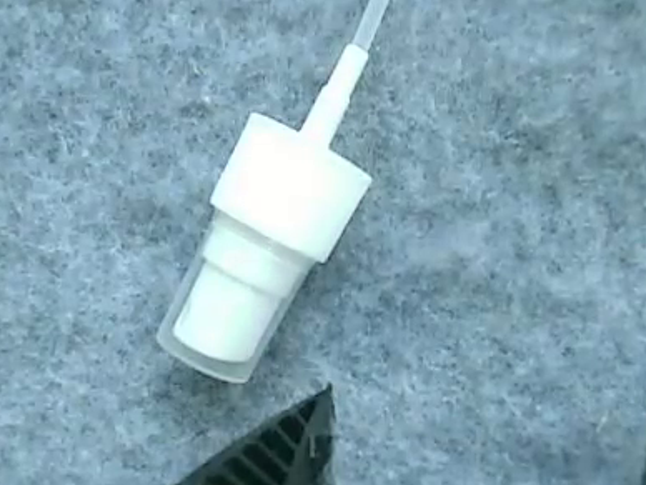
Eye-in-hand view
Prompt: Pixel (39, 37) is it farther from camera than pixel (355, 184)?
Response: Yes

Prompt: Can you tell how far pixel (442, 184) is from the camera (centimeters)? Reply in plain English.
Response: Pixel (442, 184) sits about 13.4 centimeters away.

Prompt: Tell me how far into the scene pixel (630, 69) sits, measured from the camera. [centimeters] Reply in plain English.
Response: Looks like 13.0 centimeters.

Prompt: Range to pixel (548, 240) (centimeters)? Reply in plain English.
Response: That's 12.9 centimeters.

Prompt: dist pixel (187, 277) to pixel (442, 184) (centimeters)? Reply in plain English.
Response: Close to 4.9 centimeters.

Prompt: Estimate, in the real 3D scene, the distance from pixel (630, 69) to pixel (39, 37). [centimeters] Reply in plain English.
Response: Around 11.0 centimeters, point to point.

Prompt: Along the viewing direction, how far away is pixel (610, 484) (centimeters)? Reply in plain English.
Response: 12.2 centimeters.

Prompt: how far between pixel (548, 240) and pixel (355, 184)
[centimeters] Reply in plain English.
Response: Around 3.6 centimeters, point to point.

